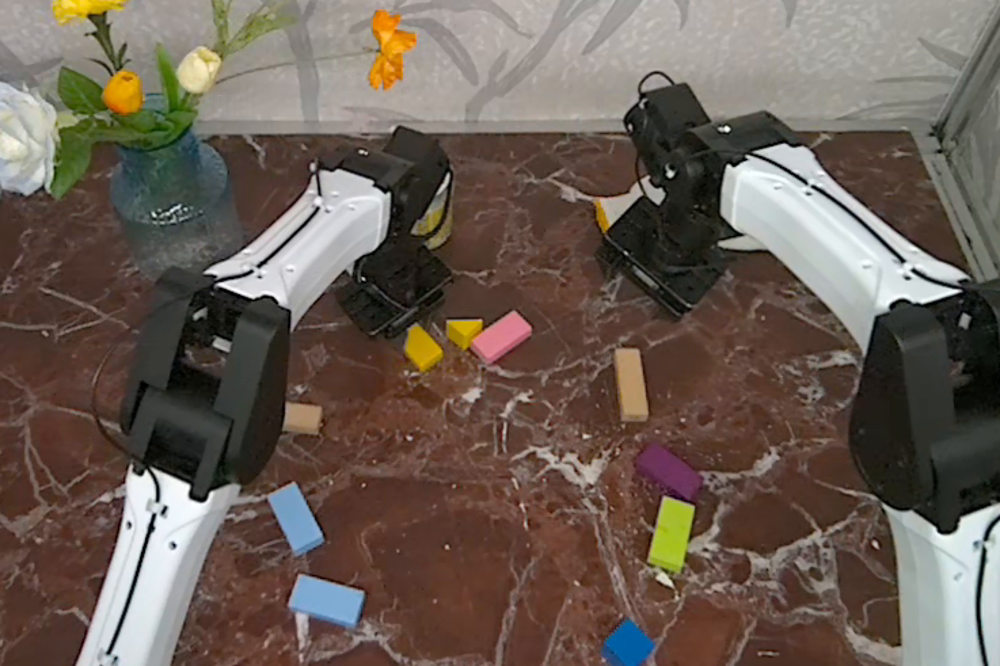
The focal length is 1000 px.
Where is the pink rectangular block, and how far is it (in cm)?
(501, 338), 103.4 cm
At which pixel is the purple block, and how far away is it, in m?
(675, 471), 0.948 m
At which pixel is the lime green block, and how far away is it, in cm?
(669, 545), 89.4 cm
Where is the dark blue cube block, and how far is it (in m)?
(627, 647), 0.839 m
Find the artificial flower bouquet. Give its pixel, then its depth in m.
(19, 137), 0.760 m
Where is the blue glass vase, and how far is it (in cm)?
(182, 183), 101.2 cm
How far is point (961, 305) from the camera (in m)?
0.59
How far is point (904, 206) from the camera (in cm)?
116.2
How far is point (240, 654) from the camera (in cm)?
84.2
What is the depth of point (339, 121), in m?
1.27
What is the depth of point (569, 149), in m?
1.22
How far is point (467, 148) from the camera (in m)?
1.23
